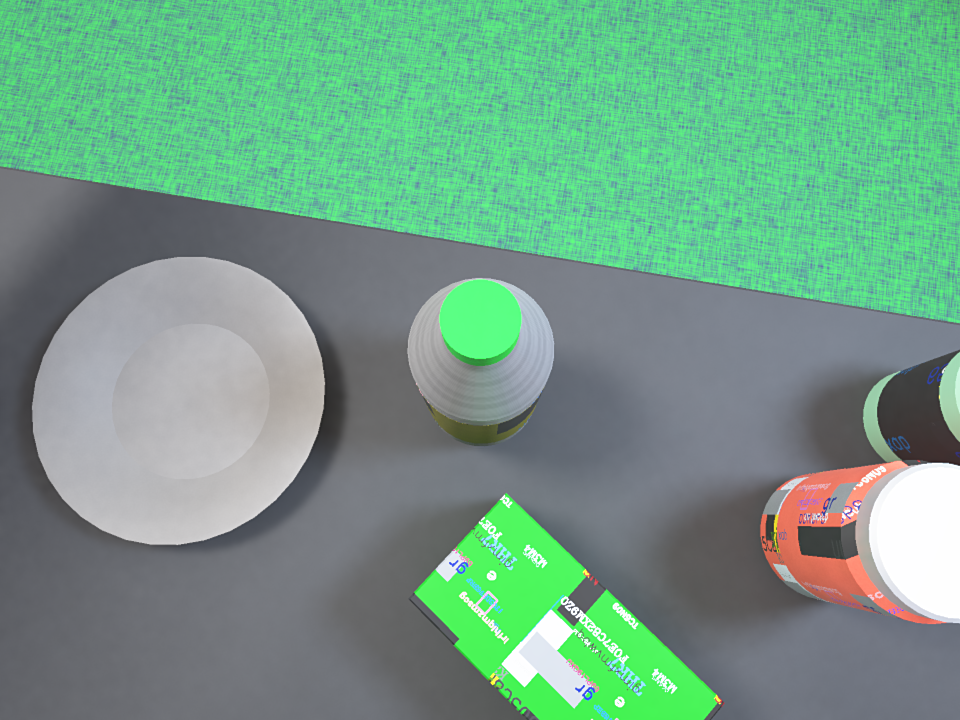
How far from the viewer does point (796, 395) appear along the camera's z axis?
1.368 ft

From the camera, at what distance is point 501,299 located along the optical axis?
27.0cm

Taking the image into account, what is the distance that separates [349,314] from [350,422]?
0.06 meters

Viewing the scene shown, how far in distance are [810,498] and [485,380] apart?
0.17 meters

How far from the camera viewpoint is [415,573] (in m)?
0.40

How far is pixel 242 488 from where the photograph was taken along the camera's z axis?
395 millimetres

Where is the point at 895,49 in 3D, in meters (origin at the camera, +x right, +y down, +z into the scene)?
(0.742, -0.554, 1.313)

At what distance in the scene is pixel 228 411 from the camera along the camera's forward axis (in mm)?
413

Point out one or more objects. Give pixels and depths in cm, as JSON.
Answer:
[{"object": "bottle", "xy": [481, 359], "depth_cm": 26.7}, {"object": "box", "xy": [553, 630], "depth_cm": 32.1}]

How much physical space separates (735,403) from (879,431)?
0.247 feet

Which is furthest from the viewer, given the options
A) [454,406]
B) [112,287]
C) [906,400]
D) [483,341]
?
[112,287]

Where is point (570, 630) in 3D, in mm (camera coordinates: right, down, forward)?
(39, 118, 321)

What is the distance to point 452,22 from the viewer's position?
132.9 cm

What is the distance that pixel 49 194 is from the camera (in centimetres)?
44.6

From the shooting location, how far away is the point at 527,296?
31.7 cm

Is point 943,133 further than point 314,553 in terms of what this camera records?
Yes

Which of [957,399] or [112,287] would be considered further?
[112,287]

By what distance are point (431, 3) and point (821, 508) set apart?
1.26 m
